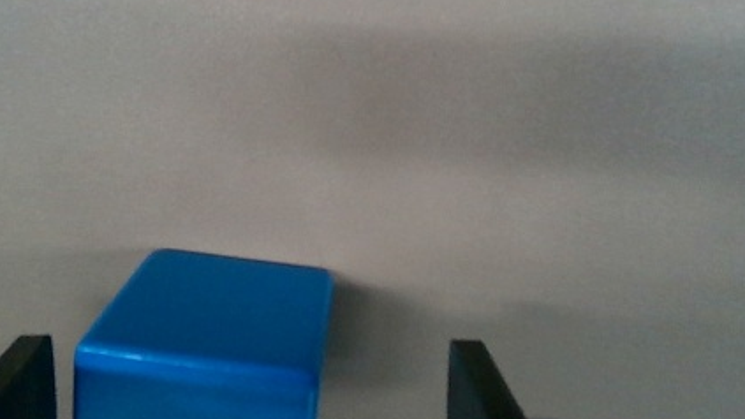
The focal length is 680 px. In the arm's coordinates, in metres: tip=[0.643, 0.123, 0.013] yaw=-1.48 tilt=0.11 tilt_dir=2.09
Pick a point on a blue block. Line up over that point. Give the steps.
Blue block: pixel (199, 389)
Where the gripper would land: (259, 358)
Offset right in the image ≈ -0.006 m
Offset up in the image ≈ 0.012 m (measured in the arm's xy plane; from this camera angle, the point appears below the landing spot)
Image right, in the arm's axes = (cos(yaw), sin(yaw)) = (cos(-1.48), sin(-1.48)) = (0.091, -0.996)
Image up, in the arm's axes = (-sin(yaw), cos(yaw)) = (0.996, 0.091)
Move = offset right × image right + offset up × image up = -0.006 × (0.091, -0.996) + 0.012 × (0.996, 0.091) = (0.011, 0.007) m
New position = tip + move = (0.643, 0.123) + (0.011, 0.007) = (0.654, 0.130) m
Distance to move = √(0.011² + 0.007²) = 0.013 m
Lined up to begin with (within 0.02 m)? 0.013 < 0.02, so yes
